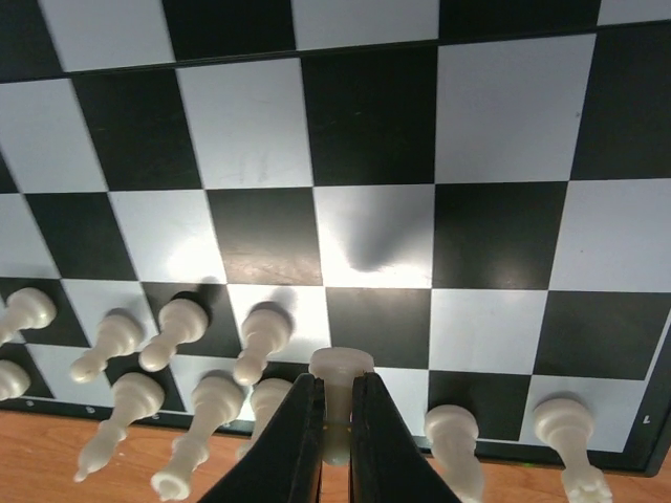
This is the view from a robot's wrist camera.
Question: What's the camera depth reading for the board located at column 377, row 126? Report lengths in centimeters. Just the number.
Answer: 9.9

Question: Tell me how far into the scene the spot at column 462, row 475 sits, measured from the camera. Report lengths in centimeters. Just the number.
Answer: 11.9

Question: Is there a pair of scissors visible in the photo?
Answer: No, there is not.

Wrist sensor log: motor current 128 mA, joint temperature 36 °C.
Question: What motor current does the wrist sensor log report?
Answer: The log reports a motor current of 128 mA.

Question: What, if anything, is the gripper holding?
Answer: The gripper is holding a white chess piece between its dark fingers.

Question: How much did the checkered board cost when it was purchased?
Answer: The photo does not show what the board cost, so its price cannot be determined.

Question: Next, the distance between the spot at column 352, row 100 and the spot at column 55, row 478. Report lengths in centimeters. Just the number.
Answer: 28.7

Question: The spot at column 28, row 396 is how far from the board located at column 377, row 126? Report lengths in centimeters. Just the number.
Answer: 19.3

